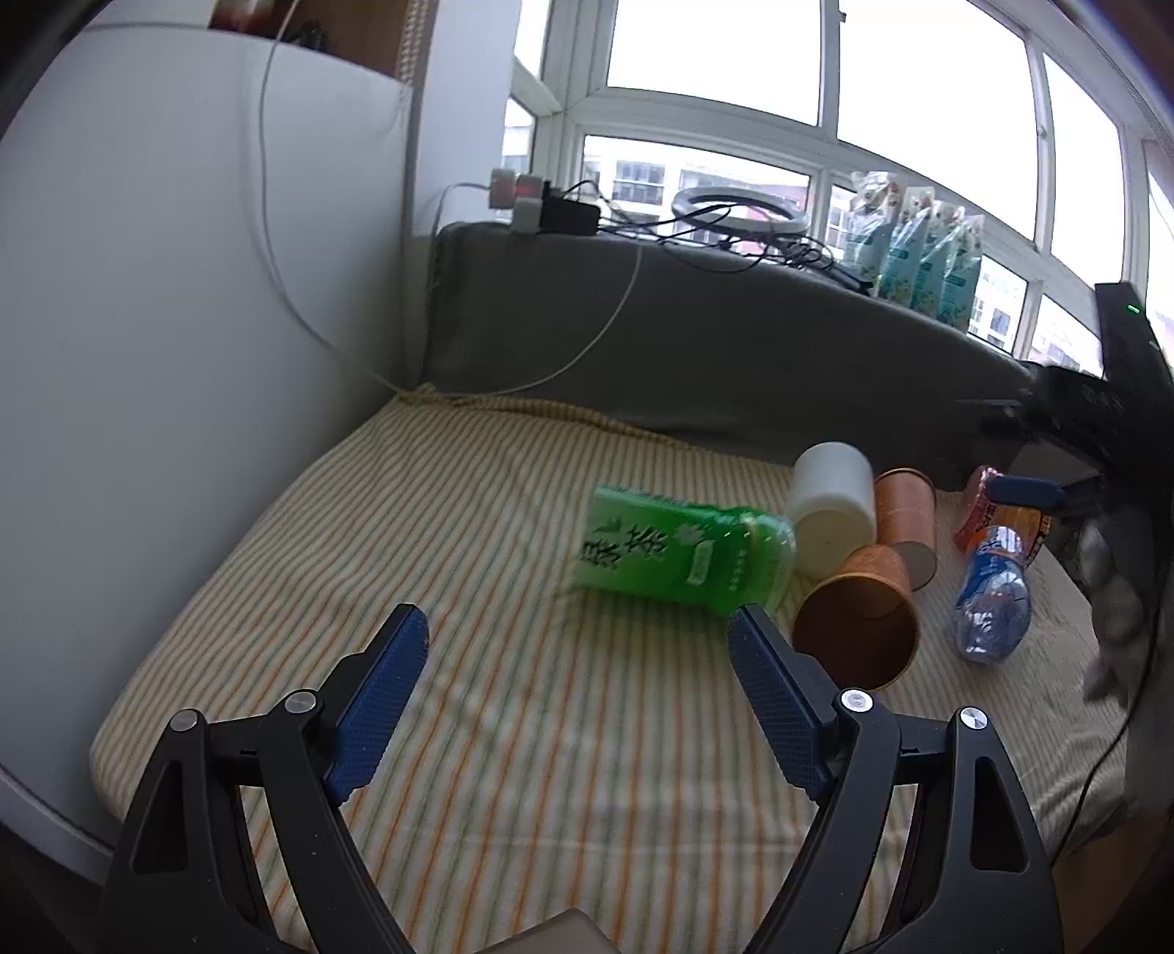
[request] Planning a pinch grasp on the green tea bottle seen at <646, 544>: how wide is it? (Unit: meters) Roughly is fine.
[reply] Approx. 0.05 m
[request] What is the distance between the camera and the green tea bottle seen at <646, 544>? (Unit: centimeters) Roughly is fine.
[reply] Approx. 23 cm
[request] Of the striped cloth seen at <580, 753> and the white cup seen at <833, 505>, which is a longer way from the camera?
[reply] The white cup
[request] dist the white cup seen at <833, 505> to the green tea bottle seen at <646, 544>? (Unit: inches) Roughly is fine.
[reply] Approx. 5 in
